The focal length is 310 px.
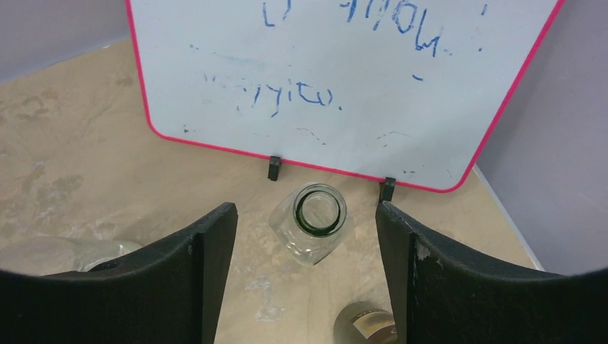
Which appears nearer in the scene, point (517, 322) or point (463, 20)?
point (517, 322)

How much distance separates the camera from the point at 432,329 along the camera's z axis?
0.084 meters

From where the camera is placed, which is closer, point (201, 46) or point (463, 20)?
point (463, 20)

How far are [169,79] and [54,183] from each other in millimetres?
221

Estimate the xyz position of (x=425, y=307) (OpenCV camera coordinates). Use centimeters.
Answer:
(3.3, 3.7, 8.9)

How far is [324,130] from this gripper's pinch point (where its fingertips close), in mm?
243

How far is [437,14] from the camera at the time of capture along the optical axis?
293 millimetres

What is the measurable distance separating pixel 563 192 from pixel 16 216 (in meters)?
0.700

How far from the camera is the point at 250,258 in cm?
40.7

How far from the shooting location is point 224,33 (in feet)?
1.080

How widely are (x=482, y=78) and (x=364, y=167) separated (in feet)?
0.539

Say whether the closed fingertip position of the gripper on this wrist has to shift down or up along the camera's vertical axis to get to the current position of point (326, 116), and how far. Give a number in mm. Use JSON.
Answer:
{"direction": "up", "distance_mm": 87}

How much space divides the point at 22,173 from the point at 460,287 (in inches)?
21.38

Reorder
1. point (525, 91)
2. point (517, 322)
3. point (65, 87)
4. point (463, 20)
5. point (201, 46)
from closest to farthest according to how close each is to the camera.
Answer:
point (517, 322)
point (463, 20)
point (201, 46)
point (525, 91)
point (65, 87)

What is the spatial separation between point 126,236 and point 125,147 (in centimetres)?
12.3

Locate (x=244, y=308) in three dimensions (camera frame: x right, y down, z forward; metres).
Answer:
(-0.082, 0.166, 0.392)

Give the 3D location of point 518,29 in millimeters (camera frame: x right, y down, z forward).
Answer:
(196, -139, 289)

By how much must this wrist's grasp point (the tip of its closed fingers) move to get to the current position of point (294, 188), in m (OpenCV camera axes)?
(-0.020, 0.001, 0.283)

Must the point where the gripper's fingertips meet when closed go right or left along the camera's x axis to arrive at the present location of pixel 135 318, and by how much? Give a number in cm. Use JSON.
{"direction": "left", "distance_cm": 3.4}

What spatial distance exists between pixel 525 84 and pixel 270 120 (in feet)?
1.025

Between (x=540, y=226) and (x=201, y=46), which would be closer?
(x=201, y=46)

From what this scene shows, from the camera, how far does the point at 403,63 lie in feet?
1.060

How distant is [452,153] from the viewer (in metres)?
0.375

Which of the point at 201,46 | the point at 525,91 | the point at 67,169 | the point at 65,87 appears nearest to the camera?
the point at 201,46

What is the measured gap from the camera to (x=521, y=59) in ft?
0.996

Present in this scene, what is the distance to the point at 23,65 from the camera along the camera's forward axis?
1.446ft

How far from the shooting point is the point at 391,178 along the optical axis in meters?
0.406
